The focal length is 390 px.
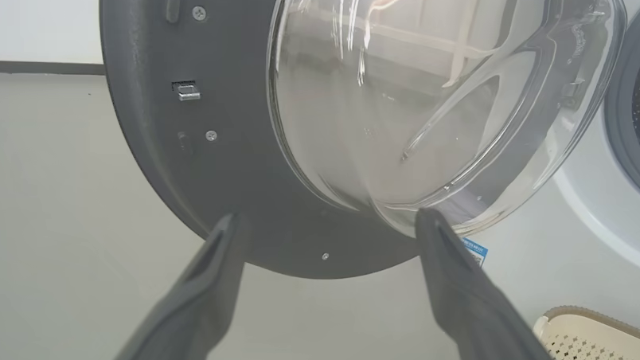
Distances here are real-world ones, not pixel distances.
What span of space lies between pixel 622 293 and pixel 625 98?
0.899 feet

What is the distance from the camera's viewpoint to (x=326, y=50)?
252mm

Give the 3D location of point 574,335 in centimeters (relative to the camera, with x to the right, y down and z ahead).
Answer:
(37.5, 23.0, 53.8)

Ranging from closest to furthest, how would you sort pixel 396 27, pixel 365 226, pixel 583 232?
pixel 396 27 < pixel 365 226 < pixel 583 232

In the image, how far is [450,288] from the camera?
79 millimetres

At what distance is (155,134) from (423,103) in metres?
0.182

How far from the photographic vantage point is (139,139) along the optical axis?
24.7 cm

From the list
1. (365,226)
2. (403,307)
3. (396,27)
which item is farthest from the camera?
(403,307)

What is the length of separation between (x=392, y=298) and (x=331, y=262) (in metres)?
0.372

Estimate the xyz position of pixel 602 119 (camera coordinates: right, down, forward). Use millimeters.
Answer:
(363, -78, 465)

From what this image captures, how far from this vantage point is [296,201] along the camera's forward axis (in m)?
0.324

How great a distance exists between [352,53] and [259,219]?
14.7 centimetres

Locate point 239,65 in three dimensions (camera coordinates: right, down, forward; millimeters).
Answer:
(-50, -72, 248)

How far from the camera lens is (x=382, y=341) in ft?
2.080

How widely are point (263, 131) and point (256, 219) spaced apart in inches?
2.98

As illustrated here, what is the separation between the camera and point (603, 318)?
0.515 meters

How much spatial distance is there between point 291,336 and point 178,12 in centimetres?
54.1

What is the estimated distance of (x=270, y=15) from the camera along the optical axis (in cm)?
24.1

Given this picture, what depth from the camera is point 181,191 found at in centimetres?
27.1

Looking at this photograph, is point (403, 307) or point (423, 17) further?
point (403, 307)

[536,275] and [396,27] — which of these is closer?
[396,27]

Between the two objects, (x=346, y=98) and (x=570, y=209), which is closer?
(x=346, y=98)

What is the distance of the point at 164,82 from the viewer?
0.770 ft
